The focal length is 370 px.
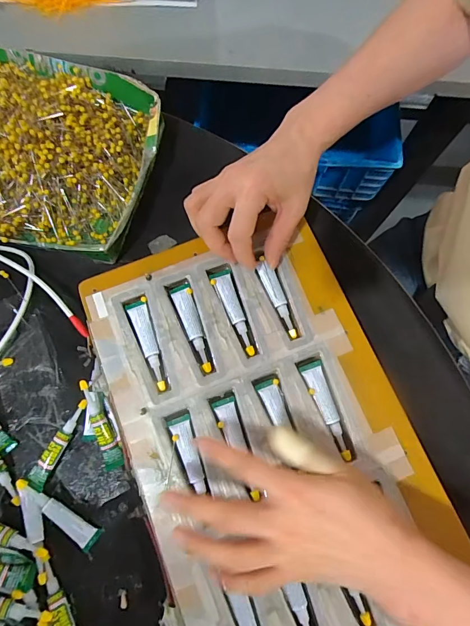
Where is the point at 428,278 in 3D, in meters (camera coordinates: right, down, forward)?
(0.208, -0.037, 0.402)

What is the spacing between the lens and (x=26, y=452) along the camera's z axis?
34.9 cm

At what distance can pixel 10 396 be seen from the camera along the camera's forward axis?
361mm

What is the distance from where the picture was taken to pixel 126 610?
1.046 ft

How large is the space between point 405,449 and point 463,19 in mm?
354

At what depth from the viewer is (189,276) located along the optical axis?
35.3 centimetres

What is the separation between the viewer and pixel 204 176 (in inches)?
17.26

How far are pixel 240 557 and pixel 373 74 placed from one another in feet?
1.26

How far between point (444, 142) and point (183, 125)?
46.5 cm

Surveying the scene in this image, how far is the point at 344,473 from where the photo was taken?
262 mm

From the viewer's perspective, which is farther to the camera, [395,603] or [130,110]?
[130,110]

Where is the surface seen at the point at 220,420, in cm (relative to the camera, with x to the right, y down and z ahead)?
(-1.3, 9.3, 32.1)

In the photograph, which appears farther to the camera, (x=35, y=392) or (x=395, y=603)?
(x=35, y=392)

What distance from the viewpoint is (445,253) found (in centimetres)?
36.0

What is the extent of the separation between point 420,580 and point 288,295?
225mm

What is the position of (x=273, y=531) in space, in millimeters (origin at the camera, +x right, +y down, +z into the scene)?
(26, 145, 248)

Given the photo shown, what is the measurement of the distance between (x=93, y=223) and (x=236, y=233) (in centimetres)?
18.5

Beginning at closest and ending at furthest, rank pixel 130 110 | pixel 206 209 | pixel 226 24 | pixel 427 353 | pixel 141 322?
pixel 206 209, pixel 141 322, pixel 427 353, pixel 130 110, pixel 226 24

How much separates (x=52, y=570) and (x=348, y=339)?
32.6 cm

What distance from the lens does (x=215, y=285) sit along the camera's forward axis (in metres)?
0.35

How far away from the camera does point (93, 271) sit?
39.3 centimetres

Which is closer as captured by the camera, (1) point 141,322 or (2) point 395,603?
(2) point 395,603

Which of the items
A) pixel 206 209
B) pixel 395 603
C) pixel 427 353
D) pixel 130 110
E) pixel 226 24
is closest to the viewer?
pixel 395 603
